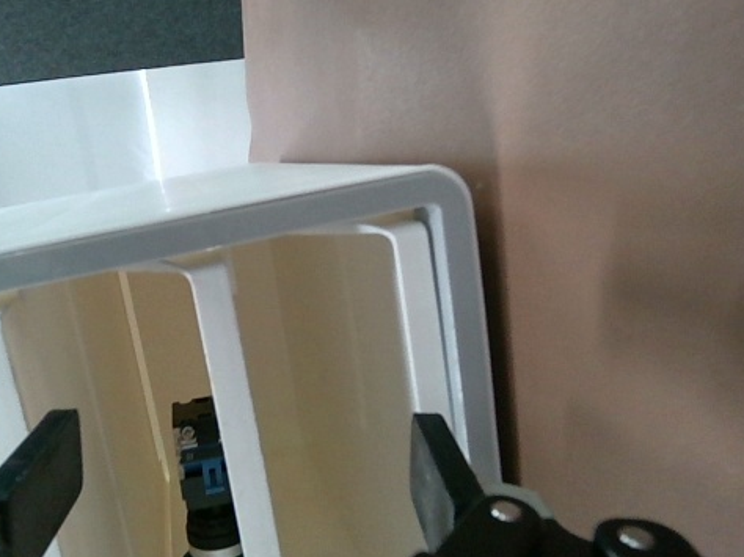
> I need the offset from my fingertips to the green-capped button seen at (x=201, y=496) along my own left/right, up/down and forward/back axes.
(A) 0.025m right, then 0.068m down, then 0.096m forward
(B) 0.025m left, then 0.068m up, then 0.096m forward
(C) 0.025m right, then 0.068m up, then 0.096m forward
(D) 0.025m left, then 0.068m down, then 0.096m forward
D
